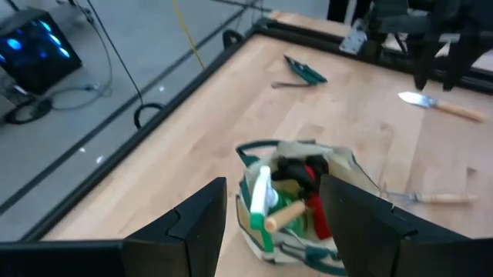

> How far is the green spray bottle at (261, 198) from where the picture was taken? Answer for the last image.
around 0.288 metres
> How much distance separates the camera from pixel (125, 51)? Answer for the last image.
around 2.485 metres
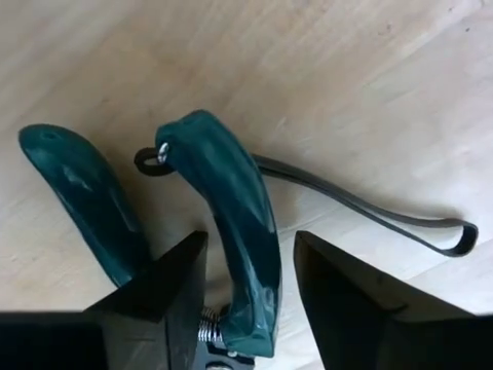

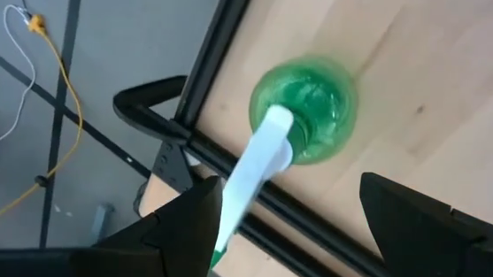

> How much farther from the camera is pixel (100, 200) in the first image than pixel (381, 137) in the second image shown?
0.402 metres
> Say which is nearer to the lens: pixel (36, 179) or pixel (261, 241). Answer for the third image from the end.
pixel (261, 241)
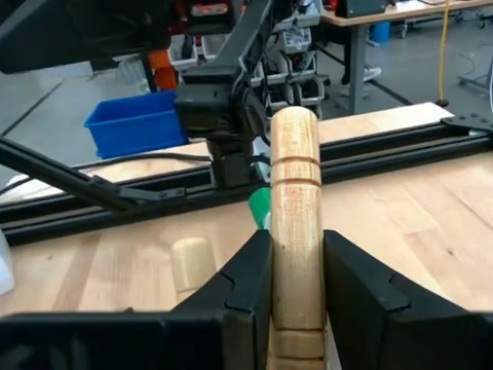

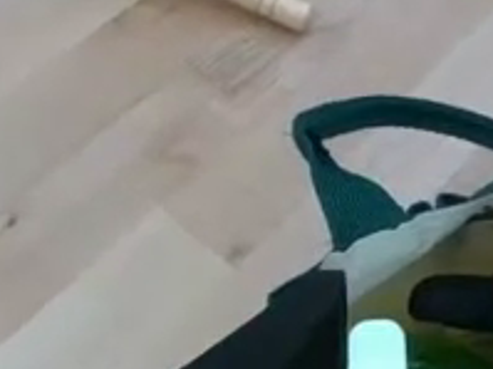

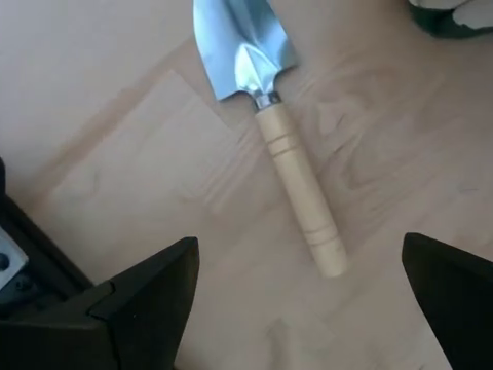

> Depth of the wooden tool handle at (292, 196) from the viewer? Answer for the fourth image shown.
around 0.099 metres
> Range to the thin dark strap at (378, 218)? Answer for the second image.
around 0.106 metres
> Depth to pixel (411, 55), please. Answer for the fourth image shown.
around 3.592 metres
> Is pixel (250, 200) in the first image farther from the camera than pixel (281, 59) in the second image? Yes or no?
yes
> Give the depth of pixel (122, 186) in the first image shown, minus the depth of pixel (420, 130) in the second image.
0.419 metres
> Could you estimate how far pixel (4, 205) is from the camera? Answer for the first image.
around 1.469 metres
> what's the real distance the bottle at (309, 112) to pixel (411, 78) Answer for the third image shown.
around 0.097 metres
